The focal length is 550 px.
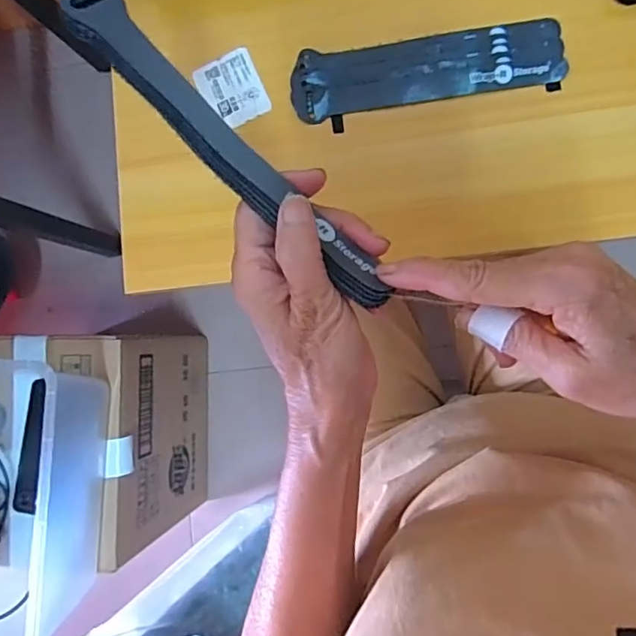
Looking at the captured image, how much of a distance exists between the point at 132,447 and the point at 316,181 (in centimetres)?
53.6

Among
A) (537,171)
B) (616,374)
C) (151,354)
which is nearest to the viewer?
(616,374)

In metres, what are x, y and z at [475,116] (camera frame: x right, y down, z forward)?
(0.119, -0.152, 0.405)

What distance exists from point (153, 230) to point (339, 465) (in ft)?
0.913

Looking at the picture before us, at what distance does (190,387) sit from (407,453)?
53.3 centimetres

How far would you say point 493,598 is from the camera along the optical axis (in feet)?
0.787

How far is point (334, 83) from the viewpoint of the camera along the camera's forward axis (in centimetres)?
41.5

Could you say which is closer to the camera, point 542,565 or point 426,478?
point 542,565

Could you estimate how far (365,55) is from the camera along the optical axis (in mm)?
415

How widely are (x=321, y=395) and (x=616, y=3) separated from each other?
0.364 metres

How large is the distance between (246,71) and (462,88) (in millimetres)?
170

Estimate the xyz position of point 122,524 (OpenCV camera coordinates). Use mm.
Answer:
(-239, 252, 687)

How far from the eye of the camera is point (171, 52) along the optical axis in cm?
45.1

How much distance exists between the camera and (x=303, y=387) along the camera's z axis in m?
0.254

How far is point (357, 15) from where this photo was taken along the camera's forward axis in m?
0.420

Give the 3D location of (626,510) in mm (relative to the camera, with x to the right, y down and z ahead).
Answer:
(150, 94, 268)

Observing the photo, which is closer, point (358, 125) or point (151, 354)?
point (358, 125)

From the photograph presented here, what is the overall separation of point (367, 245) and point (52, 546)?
567 millimetres

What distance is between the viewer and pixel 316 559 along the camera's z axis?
29.2cm

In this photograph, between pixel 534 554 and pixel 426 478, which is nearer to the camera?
pixel 534 554

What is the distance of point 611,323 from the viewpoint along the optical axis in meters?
0.214

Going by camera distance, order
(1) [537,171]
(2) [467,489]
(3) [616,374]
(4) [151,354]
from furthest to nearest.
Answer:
(4) [151,354]
(1) [537,171]
(2) [467,489]
(3) [616,374]

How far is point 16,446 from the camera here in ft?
2.272
